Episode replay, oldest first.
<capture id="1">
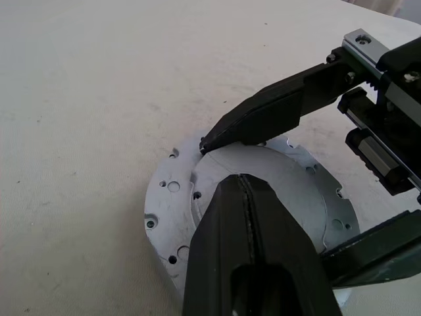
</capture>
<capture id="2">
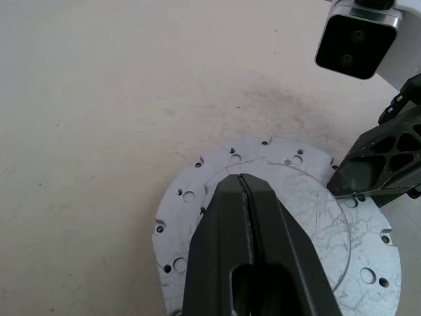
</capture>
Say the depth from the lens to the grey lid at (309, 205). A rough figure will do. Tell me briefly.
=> Its depth is about 11cm.
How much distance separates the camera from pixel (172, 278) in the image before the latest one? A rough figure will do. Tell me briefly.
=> Roughly 9cm from the viewpoint.
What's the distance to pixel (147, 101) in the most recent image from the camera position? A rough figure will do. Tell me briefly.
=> Depth: 19cm.
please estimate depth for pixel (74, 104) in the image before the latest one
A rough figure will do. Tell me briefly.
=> 16cm, roughly.
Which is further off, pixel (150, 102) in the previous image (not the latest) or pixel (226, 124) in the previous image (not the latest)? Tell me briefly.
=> Looks like pixel (150, 102) in the previous image (not the latest).
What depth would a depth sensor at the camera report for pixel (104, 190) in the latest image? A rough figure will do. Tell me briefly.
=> Looks like 15cm.
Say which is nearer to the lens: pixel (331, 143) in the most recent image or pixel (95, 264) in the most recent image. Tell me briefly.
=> Pixel (95, 264) in the most recent image.
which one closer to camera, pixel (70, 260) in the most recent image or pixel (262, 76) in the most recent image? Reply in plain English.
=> Pixel (70, 260) in the most recent image, by the look of it.
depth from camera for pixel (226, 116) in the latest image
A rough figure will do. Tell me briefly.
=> 19cm.
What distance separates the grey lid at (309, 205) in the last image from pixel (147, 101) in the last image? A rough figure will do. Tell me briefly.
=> Estimated: 14cm.
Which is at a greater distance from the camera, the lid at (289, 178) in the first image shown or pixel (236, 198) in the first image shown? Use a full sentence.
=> The lid at (289, 178) in the first image shown is farther.
